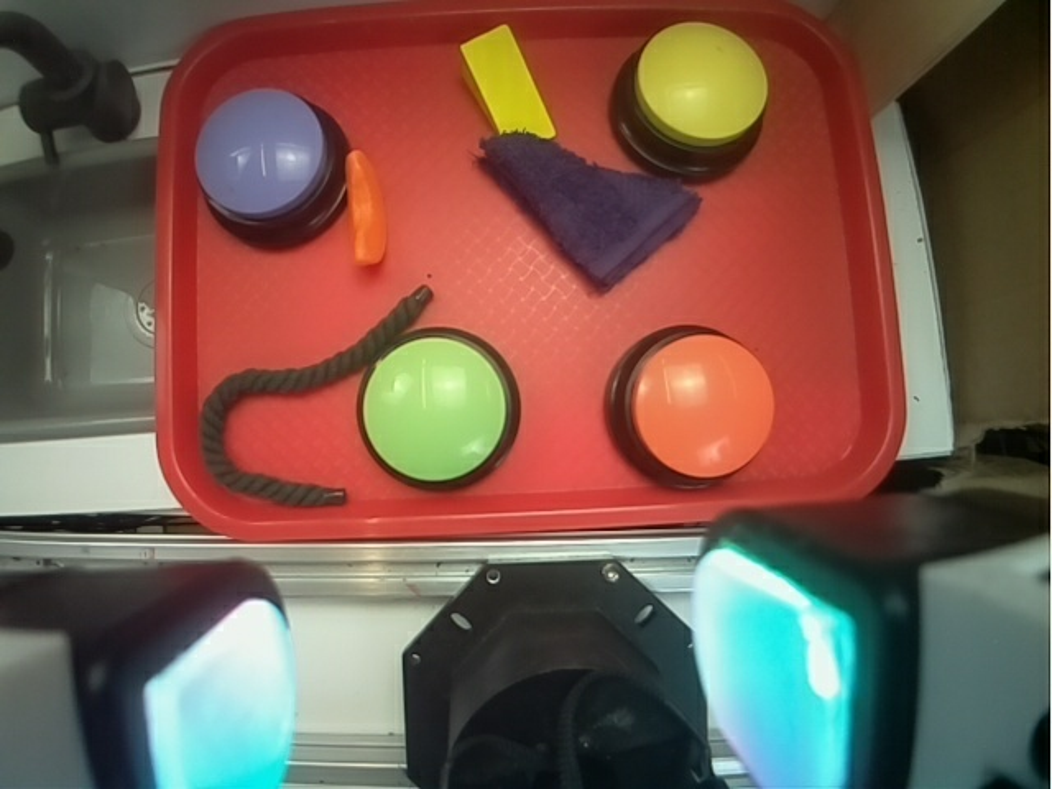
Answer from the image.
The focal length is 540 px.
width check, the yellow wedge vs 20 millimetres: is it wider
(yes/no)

yes

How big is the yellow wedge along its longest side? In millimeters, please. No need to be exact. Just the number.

60

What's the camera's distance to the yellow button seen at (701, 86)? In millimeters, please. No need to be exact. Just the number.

276

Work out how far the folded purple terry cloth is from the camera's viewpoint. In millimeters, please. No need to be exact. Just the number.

286

